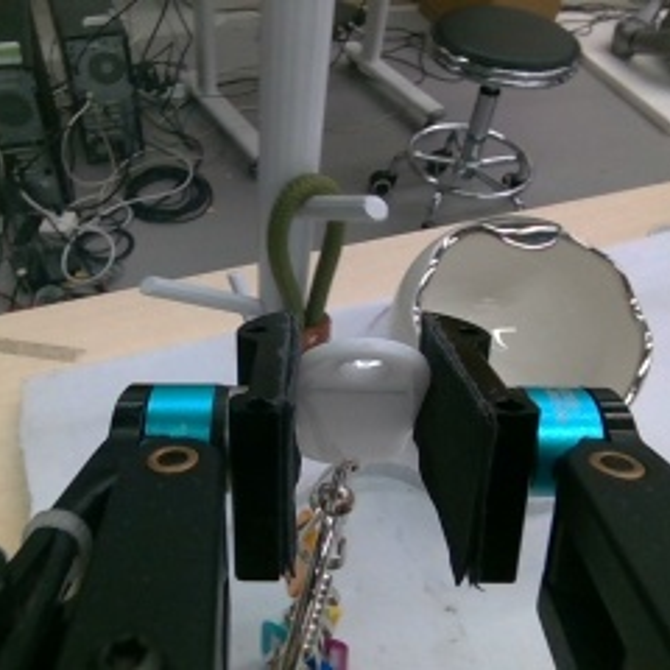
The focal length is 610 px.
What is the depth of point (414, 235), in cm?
52.3
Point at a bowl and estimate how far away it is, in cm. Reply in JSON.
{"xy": [529, 300], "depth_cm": 36.9}
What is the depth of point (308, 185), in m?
0.190
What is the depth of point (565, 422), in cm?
7.8
